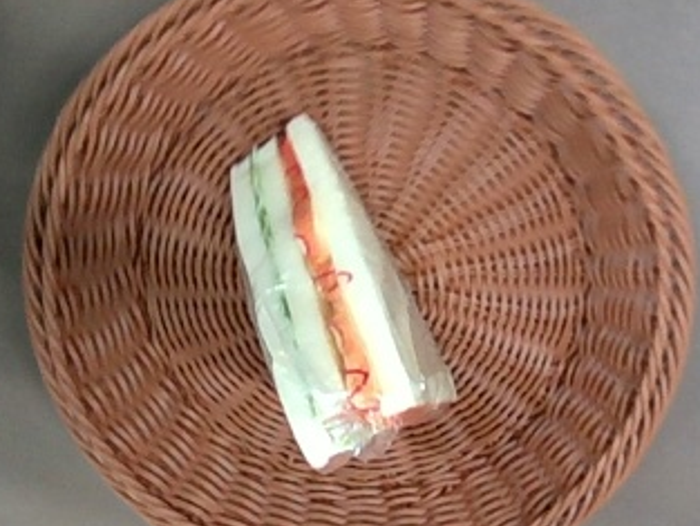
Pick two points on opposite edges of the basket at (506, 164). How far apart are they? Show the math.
Actual span ≈ 28.9 cm
Edges: (25, 275), (692, 275)
Apparent span = 692 − 25 = 667 px
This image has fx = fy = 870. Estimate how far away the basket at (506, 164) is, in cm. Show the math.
Depth = focal length × actual span ÷ apparent span = 870 × 28.9 ÷ 667 = 37.7 cm
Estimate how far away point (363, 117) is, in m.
0.40
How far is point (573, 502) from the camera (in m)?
0.40
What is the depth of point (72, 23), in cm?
40.5
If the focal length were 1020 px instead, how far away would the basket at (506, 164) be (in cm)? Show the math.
Depth = focal length × actual span ÷ apparent span = 1020 × 28.9 ÷ 667 = 44.2 cm
